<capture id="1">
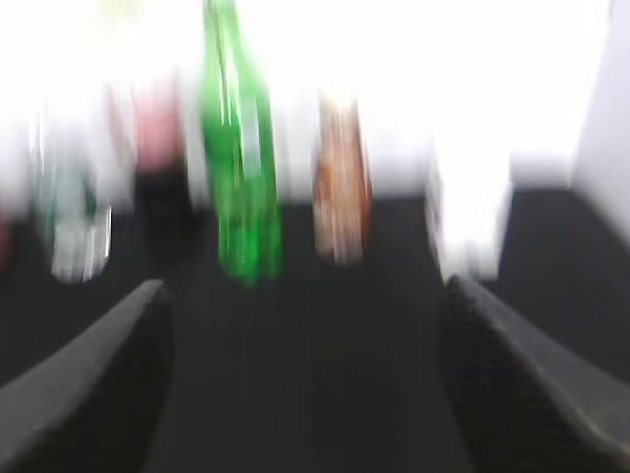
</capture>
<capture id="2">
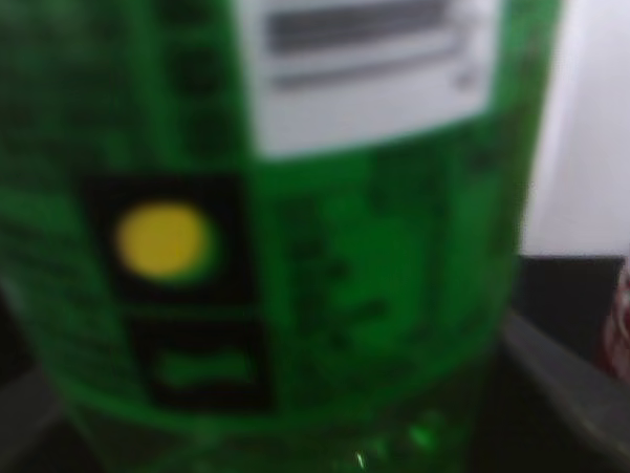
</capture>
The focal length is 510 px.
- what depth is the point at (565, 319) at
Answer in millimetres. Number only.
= 209
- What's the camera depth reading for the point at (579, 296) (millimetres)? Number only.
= 218
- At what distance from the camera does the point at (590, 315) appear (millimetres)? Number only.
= 210
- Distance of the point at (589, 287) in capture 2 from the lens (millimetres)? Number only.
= 222
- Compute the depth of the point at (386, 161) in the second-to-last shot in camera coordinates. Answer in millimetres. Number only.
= 691
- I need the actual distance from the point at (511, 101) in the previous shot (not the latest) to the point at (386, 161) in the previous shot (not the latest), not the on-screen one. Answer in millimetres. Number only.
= 173
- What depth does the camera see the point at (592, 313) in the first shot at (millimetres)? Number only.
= 486
